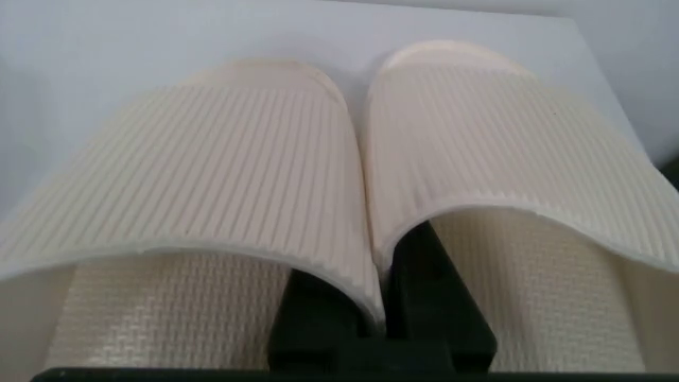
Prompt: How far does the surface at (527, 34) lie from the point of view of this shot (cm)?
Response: About 21.9 cm.

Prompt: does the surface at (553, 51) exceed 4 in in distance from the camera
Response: Yes

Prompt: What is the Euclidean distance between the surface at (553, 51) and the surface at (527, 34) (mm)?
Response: 19 mm or so.

